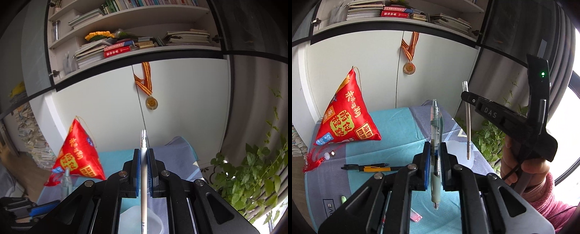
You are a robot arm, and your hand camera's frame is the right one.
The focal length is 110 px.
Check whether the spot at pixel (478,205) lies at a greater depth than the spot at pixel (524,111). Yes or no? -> No
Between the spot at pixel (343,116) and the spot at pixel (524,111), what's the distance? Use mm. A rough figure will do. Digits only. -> 831
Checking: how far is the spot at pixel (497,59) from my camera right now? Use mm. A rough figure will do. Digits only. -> 615
